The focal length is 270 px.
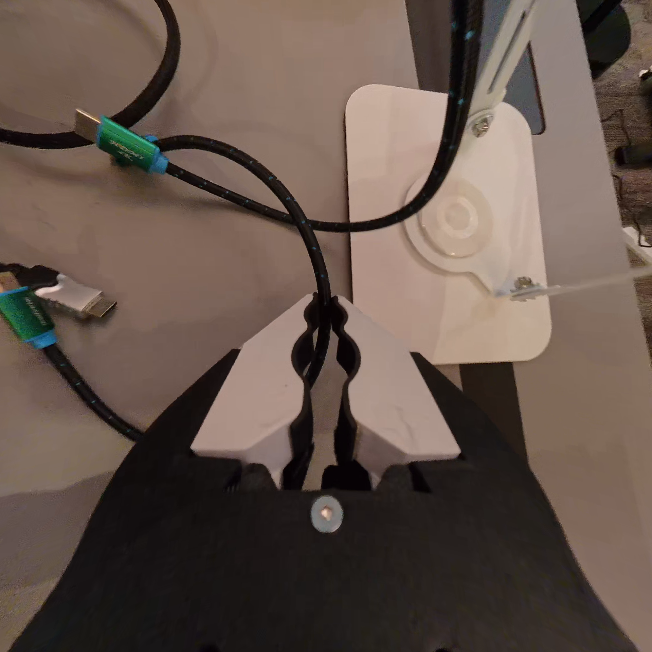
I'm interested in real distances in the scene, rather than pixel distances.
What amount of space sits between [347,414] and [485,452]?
3.3cm

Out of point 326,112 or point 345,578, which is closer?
point 345,578

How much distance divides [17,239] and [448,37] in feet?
1.222

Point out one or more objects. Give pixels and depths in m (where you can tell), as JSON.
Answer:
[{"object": "thin braided cable", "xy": [317, 254]}, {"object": "loose green plug", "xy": [125, 150], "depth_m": 0.157}, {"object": "grey table", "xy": [211, 70], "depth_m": 0.206}, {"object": "silver-white plug", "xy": [81, 300], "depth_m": 0.165}]

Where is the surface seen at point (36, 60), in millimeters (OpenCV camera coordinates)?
(-197, -180, 186)

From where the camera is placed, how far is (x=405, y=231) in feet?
0.700

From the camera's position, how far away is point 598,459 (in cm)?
22.6

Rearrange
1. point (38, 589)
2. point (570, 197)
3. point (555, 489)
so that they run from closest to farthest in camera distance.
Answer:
point (38, 589) < point (555, 489) < point (570, 197)

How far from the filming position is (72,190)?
7.16 inches

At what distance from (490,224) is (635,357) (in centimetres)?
18.0

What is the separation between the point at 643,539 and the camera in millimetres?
225

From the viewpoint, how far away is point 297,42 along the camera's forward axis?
0.719 ft

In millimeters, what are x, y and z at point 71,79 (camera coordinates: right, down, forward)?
(-176, -170, 189)

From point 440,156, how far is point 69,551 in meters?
0.282

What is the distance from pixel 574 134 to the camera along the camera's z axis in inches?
10.06

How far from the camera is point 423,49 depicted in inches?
9.37

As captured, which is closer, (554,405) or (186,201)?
(186,201)

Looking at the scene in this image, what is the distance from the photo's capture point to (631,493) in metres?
0.228
